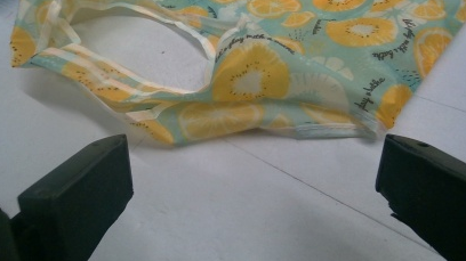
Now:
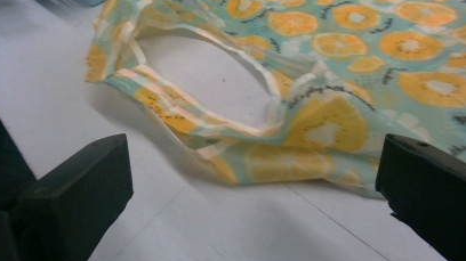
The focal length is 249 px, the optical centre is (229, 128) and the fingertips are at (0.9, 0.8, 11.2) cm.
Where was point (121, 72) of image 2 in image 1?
[46, 51]
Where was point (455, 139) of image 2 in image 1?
[373, 73]
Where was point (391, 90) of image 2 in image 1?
[319, 39]
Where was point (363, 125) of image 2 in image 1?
[284, 68]
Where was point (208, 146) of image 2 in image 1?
[141, 111]
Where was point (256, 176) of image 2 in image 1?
[191, 133]
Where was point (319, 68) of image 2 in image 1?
[242, 21]
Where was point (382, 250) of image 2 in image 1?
[313, 183]
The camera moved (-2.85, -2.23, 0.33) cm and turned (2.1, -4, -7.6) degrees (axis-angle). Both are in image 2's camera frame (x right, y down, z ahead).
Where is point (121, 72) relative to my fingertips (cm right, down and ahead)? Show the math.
Same point in image 1: (46, 51)
Lens distortion: small
With the camera's turn undone = (46, 51) rotated by (-2.1, 4, 7.6) degrees = (84, 43)
Disparity in x = 84 − 121 = -37 px
Pixels from centre = 84 − 229 = -145 px
Depth = (focal length × move right − pixels from centre × move ahead) / disparity = (249 × (-2.85) − (-145) × 0.33) / (-37) = (-709.65 − (-47.85)) / (-37) = -661.8 / (-37) = 17.9 cm
Right of the camera ≈ -7.9 cm
Down from the camera ≈ -4.1 cm
Offset = (right, down, depth) − fingertips = (-7.9, -4.1, 17.9) − (0.9, 0.8, 11.2) = (-8.8, -4.9, 6.7) cm
If I closed now, would that point be between the fingertips? no
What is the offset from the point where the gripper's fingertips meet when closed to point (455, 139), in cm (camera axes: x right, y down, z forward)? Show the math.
Same point in image 1: (373, 73)
Lens distortion: small
With the camera's turn undone = (373, 73) rotated by (-2.1, 4, 7.6) degrees = (402, 102)
Disparity in x = 402 − 455 = -53 px
Pixels from centre = 402 − 229 = 173 px
Depth = (focal length × move right − pixels from centre × move ahead) / disparity = (249 × (-2.85) − 173 × 0.33) / (-53) = (-709.65 − 57.09) / (-53) = -766.74 / (-53) = 14.5 cm
Right of the camera ≈ 13.3 cm
Down from the camera ≈ 0.7 cm
Offset = (right, down, depth) − fingertips = (13.3, 0.7, 14.5) − (0.9, 0.8, 11.2) = (12.4, -0.1, 3.3) cm
If I closed now, would that point be between the fingertips? no
